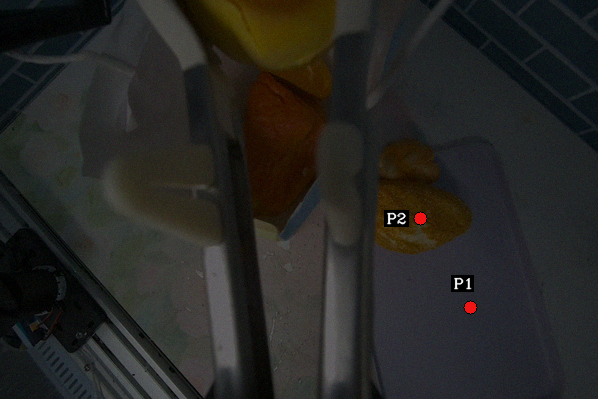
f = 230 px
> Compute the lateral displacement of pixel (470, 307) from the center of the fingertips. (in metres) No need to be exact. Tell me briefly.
0.29 m right or so.
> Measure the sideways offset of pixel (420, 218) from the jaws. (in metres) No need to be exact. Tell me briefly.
Looks like 0.17 m right.
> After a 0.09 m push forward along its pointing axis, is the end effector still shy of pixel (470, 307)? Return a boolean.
True
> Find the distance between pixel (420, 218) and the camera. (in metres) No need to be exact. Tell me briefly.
0.30 m or so.
